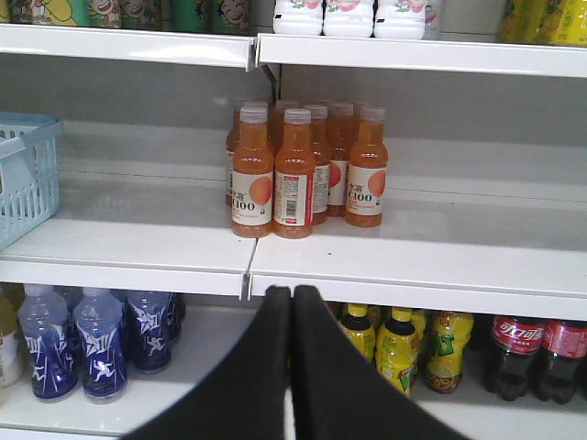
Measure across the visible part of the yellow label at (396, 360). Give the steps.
Physical size ~ 6.2 cm
Endpoints: (375, 357), (415, 364)
Size in the image = sqrt((415 - 375)**2 + (364 - 357)**2) = 41 px
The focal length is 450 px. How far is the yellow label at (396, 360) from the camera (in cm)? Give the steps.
Depth = focal length * physical size / size in the image = 450 * 6.2 / 41 = 68.0 cm
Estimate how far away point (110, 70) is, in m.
0.86
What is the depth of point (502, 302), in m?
0.59
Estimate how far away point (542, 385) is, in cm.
80.1
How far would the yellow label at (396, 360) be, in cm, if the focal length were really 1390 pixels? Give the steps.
Depth = focal length * physical size / size in the image = 1390 * 6.2 / 41 = 210.2 cm
